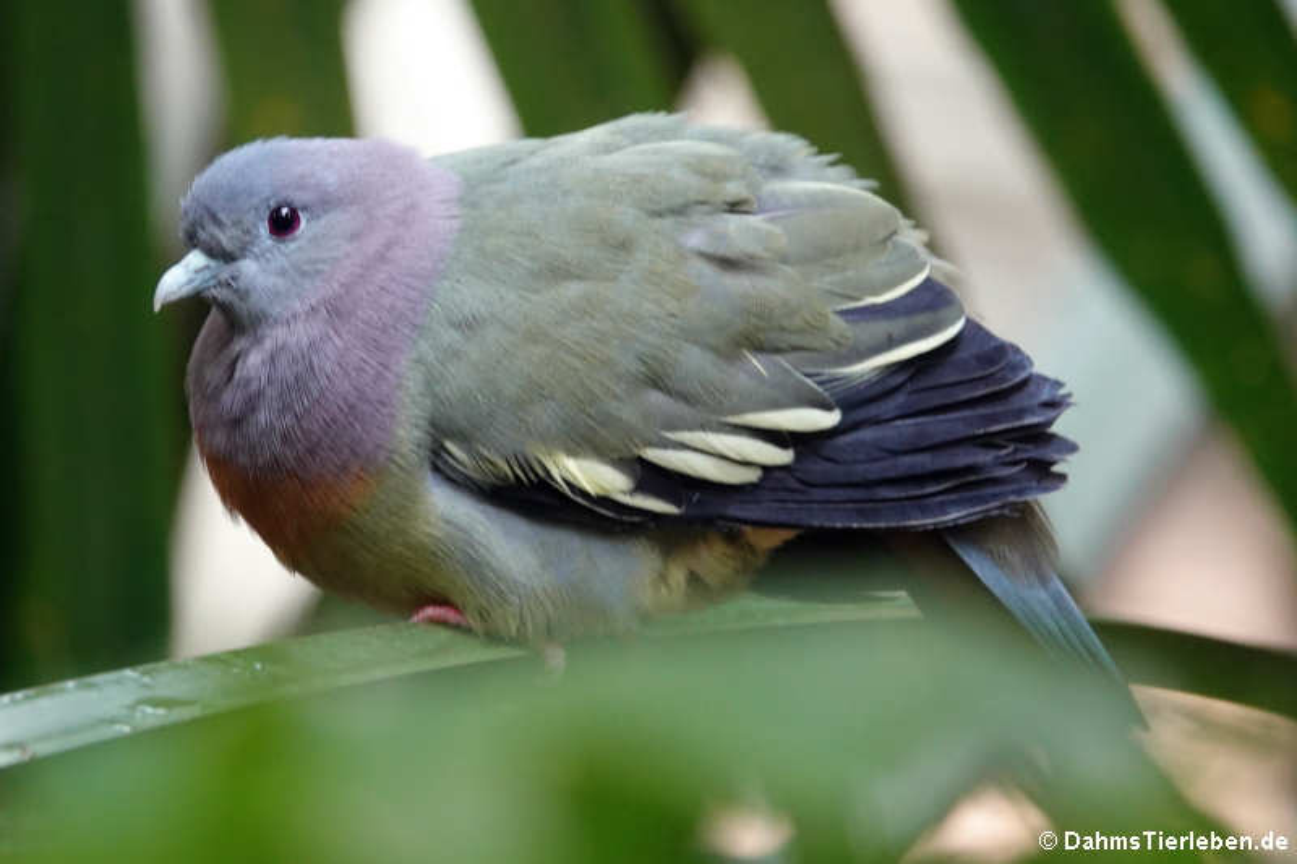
the bird at column 602, row 373 distance from viewpoint (millimetres) ... 585
